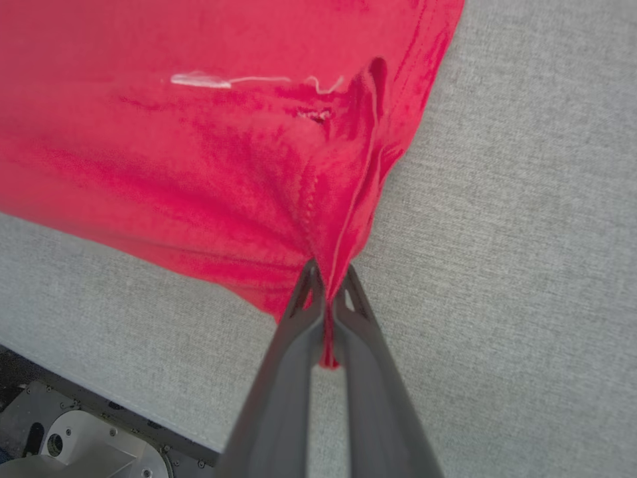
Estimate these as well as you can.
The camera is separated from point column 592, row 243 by 13 cm.
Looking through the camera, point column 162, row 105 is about 15 cm away.
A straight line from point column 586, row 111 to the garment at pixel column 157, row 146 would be 19 cm long.
